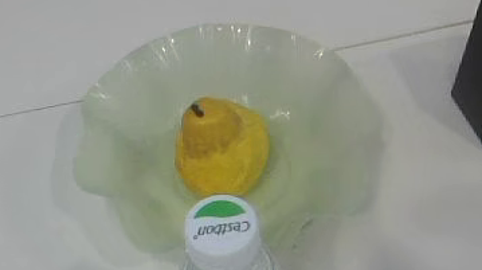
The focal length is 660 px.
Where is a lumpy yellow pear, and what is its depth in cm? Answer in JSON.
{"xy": [223, 140], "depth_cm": 44.3}
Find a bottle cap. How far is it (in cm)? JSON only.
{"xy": [223, 234], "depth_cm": 27.1}
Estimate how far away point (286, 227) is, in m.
0.464
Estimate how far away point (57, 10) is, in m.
0.628
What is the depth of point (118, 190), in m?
0.454
